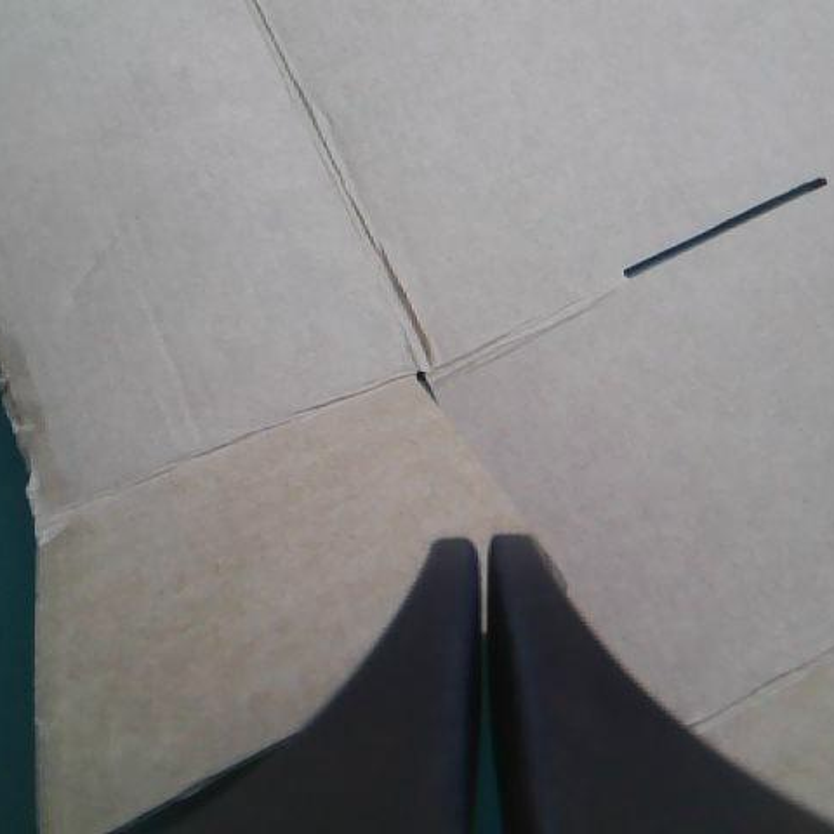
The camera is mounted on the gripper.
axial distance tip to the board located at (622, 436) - 95 millimeters
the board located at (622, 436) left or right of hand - right
